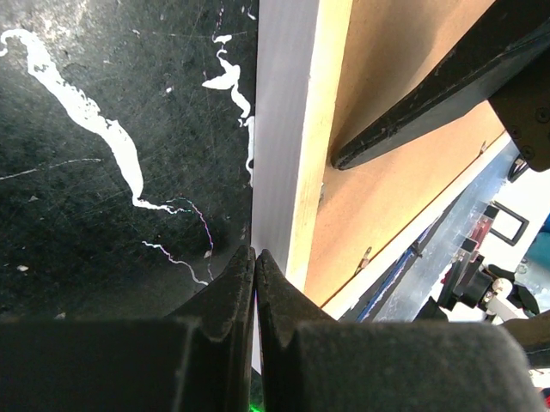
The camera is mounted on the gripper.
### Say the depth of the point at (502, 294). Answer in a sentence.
From where the picture was taken, the point at (502, 294) is about 107 cm away.

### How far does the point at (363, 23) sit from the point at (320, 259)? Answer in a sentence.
The segment joining the point at (320, 259) and the point at (363, 23) has a length of 11 cm.

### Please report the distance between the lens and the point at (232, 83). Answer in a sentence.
The z-distance from the camera to the point at (232, 83) is 11 cm.

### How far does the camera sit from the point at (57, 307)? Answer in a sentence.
The camera is separated from the point at (57, 307) by 10 cm.

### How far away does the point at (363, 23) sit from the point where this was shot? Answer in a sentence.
From where the picture was taken, the point at (363, 23) is about 13 cm away.

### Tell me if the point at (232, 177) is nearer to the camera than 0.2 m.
Yes

